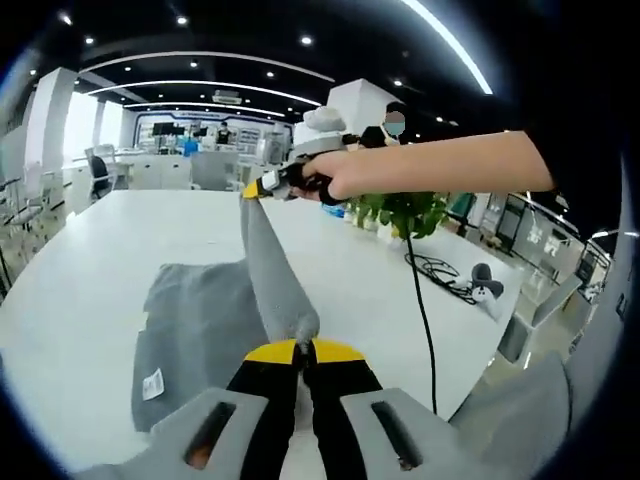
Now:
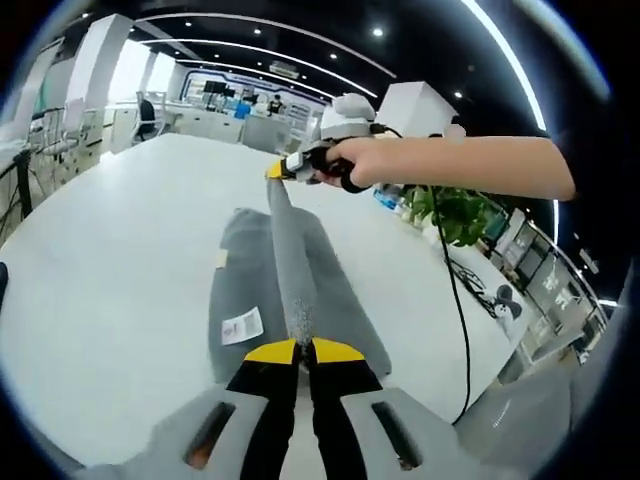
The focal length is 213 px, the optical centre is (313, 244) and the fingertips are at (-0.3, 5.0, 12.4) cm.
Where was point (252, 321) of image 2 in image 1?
[159, 379]
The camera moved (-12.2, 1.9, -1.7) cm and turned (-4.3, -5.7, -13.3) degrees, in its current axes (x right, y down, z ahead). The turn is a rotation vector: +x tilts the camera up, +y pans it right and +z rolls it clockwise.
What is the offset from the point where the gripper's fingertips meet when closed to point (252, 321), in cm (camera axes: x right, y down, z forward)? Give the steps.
In image 1: (159, 379)
Lens distortion: too large to triangulate
Depth by eye ≈ 19.9 cm
Right of the camera ≈ -6.1 cm
Down from the camera ≈ 7.8 cm
From the fingertips = (right, down, depth) − fingertips = (-6.1, 7.8, 19.9) − (-0.3, 5.0, 12.4) = (-5.8, 2.8, 7.5) cm
Between the fingers? no
